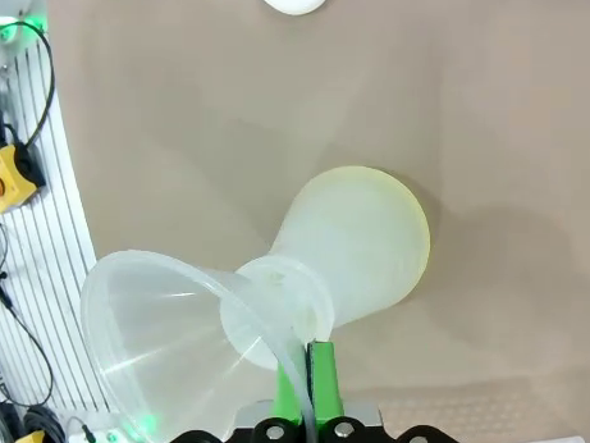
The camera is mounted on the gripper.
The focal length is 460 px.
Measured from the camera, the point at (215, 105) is 36.0cm away.
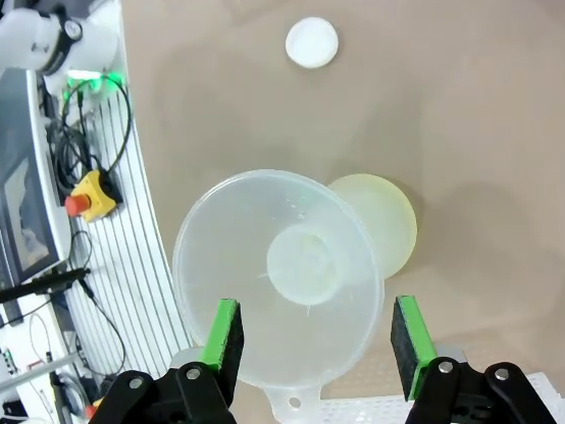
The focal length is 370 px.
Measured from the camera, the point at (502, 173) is 29.7cm away.
